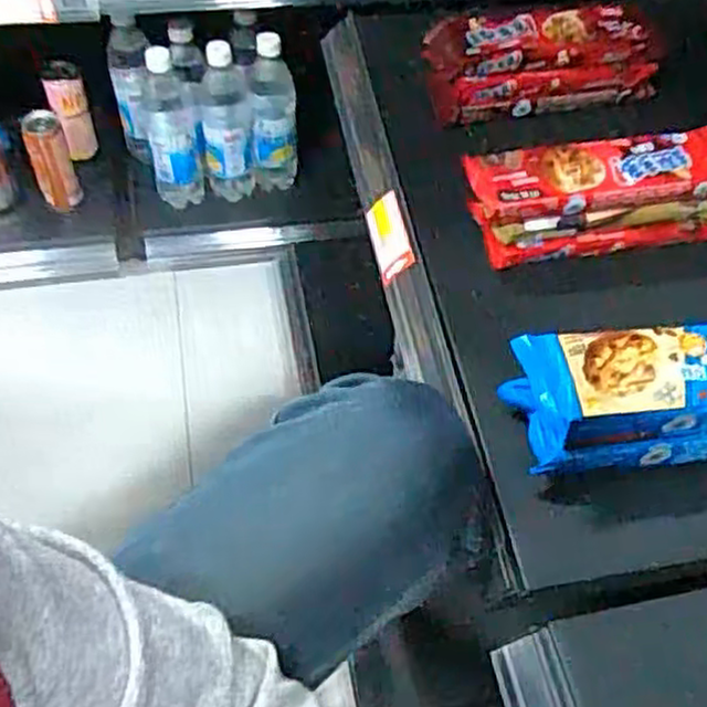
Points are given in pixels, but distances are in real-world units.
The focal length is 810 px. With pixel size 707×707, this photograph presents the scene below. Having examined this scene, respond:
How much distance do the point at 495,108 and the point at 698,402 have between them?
390mm

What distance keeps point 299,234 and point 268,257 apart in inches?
2.18

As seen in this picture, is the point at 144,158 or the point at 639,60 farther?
the point at 144,158

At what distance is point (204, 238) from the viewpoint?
3.852ft

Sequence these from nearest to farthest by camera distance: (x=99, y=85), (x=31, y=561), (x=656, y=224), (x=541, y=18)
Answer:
(x=31, y=561)
(x=656, y=224)
(x=541, y=18)
(x=99, y=85)

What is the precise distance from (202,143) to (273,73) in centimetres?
13.0

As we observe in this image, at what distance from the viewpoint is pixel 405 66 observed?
2.751 feet

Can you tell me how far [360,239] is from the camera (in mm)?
1180

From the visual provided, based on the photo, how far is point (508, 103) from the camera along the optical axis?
0.803m

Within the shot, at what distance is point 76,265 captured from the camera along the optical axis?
1.146 m

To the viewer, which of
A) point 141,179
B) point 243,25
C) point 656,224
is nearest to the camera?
point 656,224

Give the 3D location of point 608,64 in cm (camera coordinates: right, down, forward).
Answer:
(24.9, -28.0, 80.5)

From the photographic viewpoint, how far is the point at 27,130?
1055 millimetres

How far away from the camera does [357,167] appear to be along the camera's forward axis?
2.967 feet

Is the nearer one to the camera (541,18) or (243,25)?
(541,18)

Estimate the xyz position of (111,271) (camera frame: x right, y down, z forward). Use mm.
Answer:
(-337, -113, 1163)

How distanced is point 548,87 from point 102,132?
677 mm

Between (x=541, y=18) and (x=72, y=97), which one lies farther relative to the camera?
(x=72, y=97)

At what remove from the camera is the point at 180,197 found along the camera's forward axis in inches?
45.80

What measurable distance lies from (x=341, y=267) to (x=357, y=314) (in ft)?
0.230

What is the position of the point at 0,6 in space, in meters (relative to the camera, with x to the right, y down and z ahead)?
(-0.365, -0.358, 0.888)

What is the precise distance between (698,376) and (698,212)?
0.683 feet

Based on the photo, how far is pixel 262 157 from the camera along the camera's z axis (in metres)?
1.152
